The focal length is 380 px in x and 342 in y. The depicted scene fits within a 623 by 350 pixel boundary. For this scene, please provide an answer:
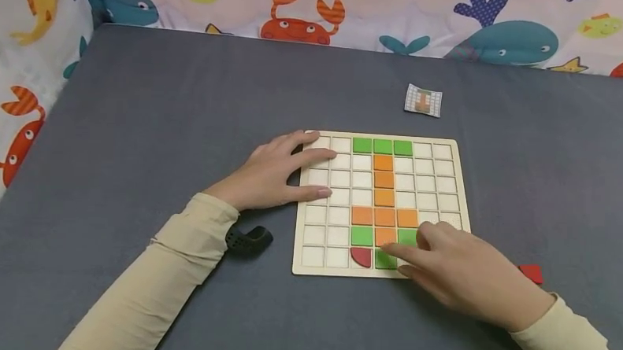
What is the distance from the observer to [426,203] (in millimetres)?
490

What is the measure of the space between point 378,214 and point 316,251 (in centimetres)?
9.3

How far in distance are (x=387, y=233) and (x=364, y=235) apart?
0.029 m

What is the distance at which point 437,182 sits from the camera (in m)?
0.506

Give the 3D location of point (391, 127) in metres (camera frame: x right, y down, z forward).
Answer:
(0.118, -0.077, 0.552)

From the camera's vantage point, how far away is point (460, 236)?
384 millimetres

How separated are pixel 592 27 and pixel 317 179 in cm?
50.1

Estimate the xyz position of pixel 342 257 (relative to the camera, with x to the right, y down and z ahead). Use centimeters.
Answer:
(3.8, 11.0, 45.6)

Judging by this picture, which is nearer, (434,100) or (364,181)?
(364,181)

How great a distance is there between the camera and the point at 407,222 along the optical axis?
1.562 ft

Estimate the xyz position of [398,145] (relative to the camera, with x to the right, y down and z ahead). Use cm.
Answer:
(12.5, -4.6, 53.4)

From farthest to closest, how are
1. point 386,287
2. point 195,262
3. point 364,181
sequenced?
1. point 364,181
2. point 386,287
3. point 195,262

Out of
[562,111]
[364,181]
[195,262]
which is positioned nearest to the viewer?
[195,262]

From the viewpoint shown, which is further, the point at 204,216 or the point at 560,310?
the point at 204,216

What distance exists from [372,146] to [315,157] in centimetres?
9.0

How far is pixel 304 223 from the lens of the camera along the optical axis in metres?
0.477

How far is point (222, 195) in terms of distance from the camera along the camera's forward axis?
42.1 cm

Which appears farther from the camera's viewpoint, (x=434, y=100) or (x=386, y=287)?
(x=434, y=100)

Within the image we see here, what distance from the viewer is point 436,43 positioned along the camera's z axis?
1.984 feet

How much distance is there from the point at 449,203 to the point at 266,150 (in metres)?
0.252

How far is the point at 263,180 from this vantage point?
450 millimetres

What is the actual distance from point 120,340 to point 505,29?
0.658 m

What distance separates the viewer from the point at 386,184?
0.502 m
